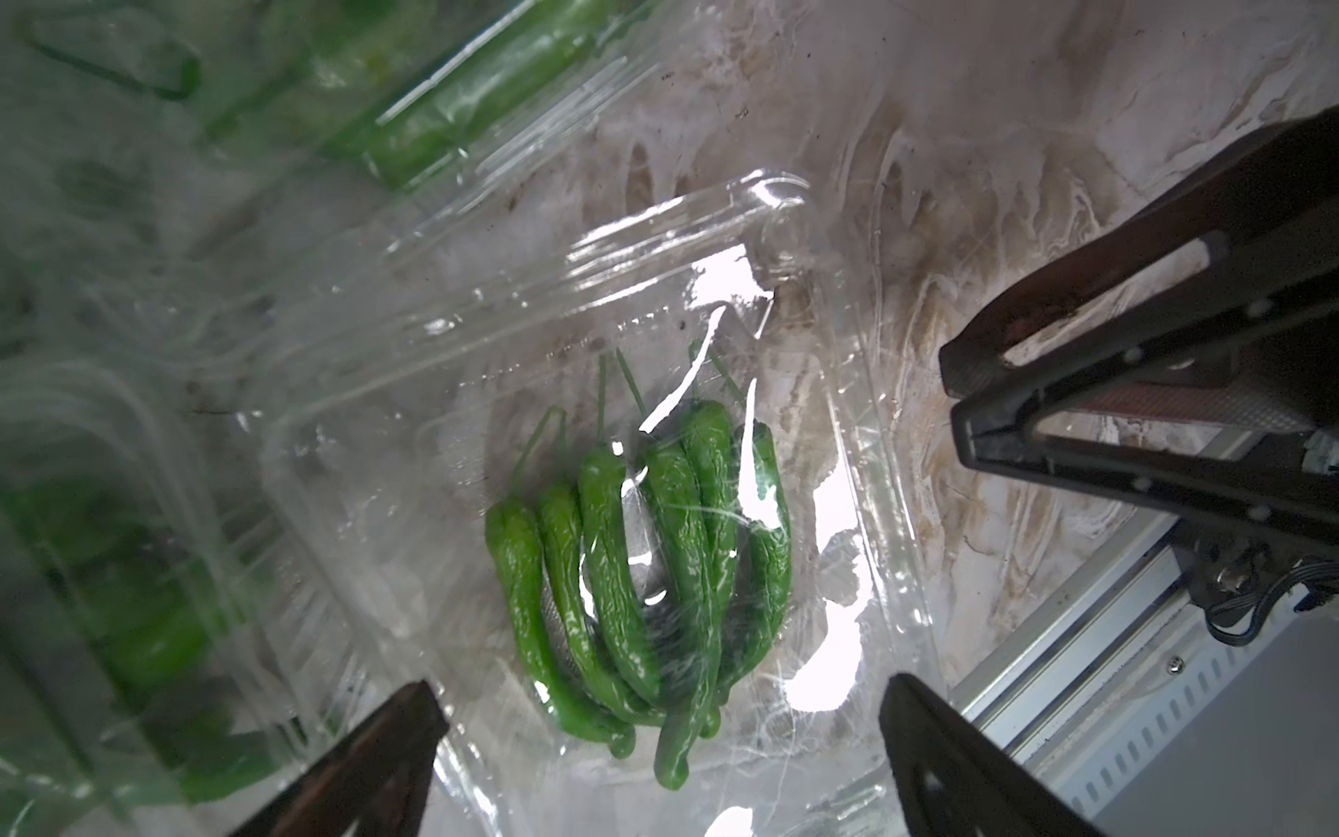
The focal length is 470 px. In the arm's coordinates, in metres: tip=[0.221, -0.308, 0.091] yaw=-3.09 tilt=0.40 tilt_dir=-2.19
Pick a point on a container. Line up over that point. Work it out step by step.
Container: pixel (397, 416)
Going straight down, the gripper lands at: (620, 579)
Gap right in the picture ≈ -0.065 m
Gap up in the picture ≈ 0.046 m
Picture right, in the arm's axes = (cos(yaw), sin(yaw)) = (cos(-3.09), sin(-3.09)) = (-0.999, -0.052)
Picture up, in the arm's axes = (-sin(yaw), cos(yaw)) = (0.052, -0.999)
Move = gap right × picture right + gap up × picture up = -0.065 × (-0.999, -0.052) + 0.046 × (0.052, -0.999) = (0.067, -0.043) m
New position = tip + move = (0.221, -0.308) + (0.067, -0.043) = (0.288, -0.351) m
Length of the move = √(0.067² + (-0.043)²) = 0.080 m
Lined up already (within 0.02 m)? 0.080 ≥ 0.02, so no
